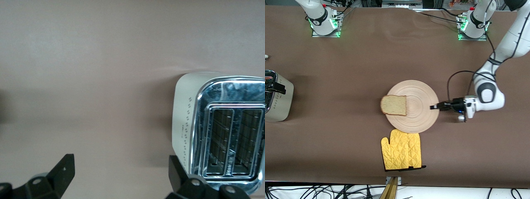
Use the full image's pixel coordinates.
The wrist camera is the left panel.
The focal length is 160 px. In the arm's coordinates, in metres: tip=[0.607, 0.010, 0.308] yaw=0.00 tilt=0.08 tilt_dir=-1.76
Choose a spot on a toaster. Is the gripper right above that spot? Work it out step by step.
Toaster: at (219, 136)
Where the gripper would land: (130, 100)
Error right in the image ≈ 0.189 m
Error up in the image ≈ -0.051 m
Image right, in the arm's axes = (cos(yaw), sin(yaw)) = (cos(0.00), sin(0.00)) = (1.000, 0.000)
Image up, in the arm's axes = (-sin(yaw), cos(yaw)) = (0.000, 1.000)
Move = error right × image right + error up × image up = 0.189 × (1.000, 0.000) + (-0.051) × (0.000, 1.000) = (0.189, -0.051) m
Target = tip + move = (0.607, 0.010) + (0.189, -0.051) = (0.796, -0.041) m
Length of the move = √(0.189² + (-0.051)²) = 0.196 m
Lined up (within 0.02 m)? 0.196 ≥ 0.02, so no
